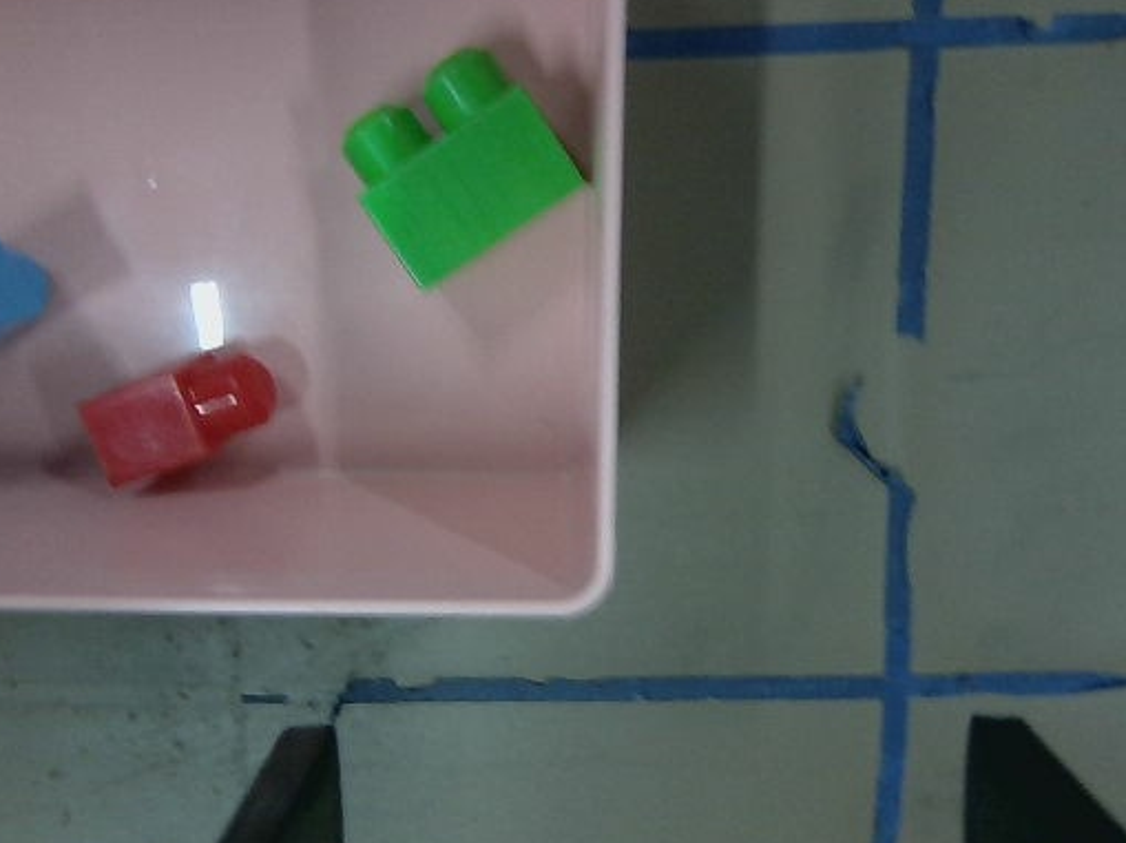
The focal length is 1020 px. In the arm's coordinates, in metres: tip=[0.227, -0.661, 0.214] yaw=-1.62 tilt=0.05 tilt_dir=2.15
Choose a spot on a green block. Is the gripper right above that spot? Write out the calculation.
Green block: at (445, 198)
Spot straight below the gripper: (630, 460)
Error right in the picture ≈ -0.059 m
Error up in the picture ≈ 0.094 m
Picture right, in the arm's axes = (cos(yaw), sin(yaw)) = (cos(-1.62), sin(-1.62)) = (-0.049, -0.999)
Picture up, in the arm's axes = (-sin(yaw), cos(yaw)) = (0.999, -0.049)
Move = error right * picture right + error up * picture up = -0.059 * (-0.049, -0.999) + 0.094 * (0.999, -0.049) = (0.097, 0.054) m
Target = tip + move = (0.227, -0.661) + (0.097, 0.054) = (0.324, -0.607) m
Length of the move = sqrt(0.097^2 + 0.054^2) = 0.111 m
Lined up (within 0.02 m)? 0.111 >= 0.02, so no
